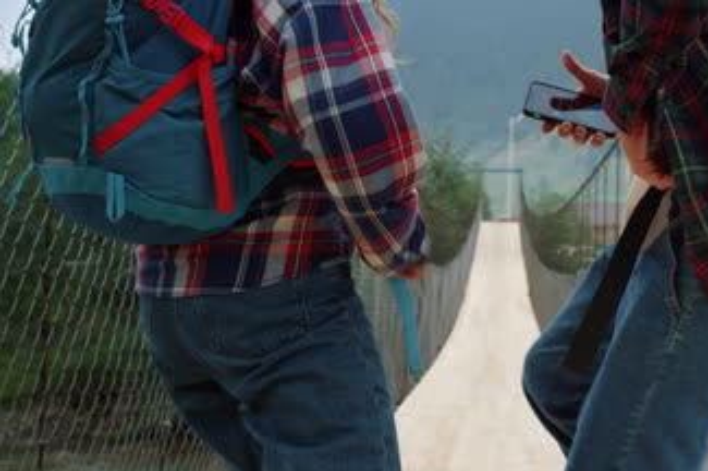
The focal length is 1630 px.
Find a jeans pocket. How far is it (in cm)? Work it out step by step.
Pixel: (255, 319)
Edge pixels: (212, 328), (301, 312)
Span in pixels = √((301 - 212)² + (328 - 312)²) = 90 px
Physical span ≈ 12.8 cm
Depth = focal length × physical span / span in pixels = 1630 × 12.8 / 90 = 231.8 cm
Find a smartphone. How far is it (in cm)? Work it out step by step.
Pixel: (567, 107)
Edge pixels: (528, 94), (615, 129)
Span in pixels = √((615 - 528)² + (129 - 94)²) = 94 px
Physical span ≈ 14.4 cm
Depth = focal length × physical span / span in pixels = 1630 × 14.4 / 94 = 249.7 cm
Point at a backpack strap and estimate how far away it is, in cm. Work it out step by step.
Pixel: (613, 284)
Edge pixels: (574, 371), (656, 188)
Span in pixels = √((656 - 574)² + (371 - 188)²) = 201 px
Physical span ≈ 29.3 cm
Depth = focal length × physical span / span in pixels = 1630 × 29.3 / 201 = 237.6 cm
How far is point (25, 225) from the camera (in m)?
2.706
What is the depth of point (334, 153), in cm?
222.7
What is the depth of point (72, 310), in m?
2.912
